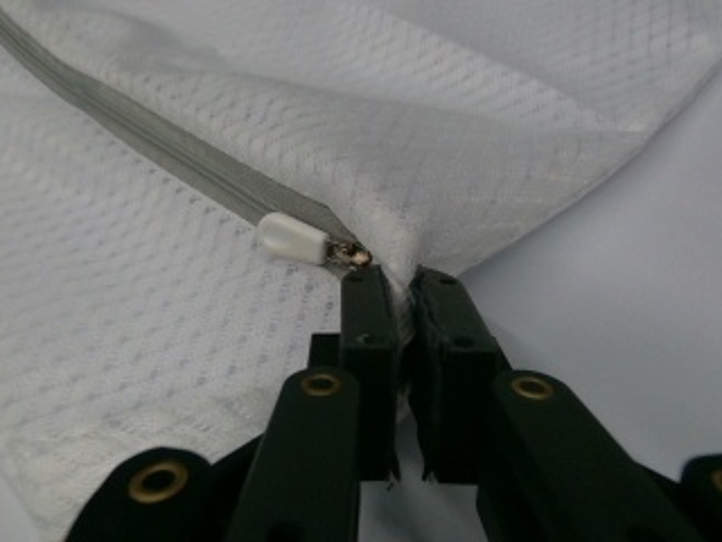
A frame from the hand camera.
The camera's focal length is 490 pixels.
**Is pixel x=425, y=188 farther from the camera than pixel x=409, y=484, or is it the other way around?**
It would be pixel x=425, y=188.

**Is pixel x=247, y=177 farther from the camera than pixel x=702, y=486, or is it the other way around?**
It would be pixel x=247, y=177.

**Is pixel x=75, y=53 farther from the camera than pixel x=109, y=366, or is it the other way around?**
It would be pixel x=75, y=53.

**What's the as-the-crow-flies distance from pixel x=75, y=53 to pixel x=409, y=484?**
~18.9 cm

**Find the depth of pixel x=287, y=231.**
That's 12.2 cm.

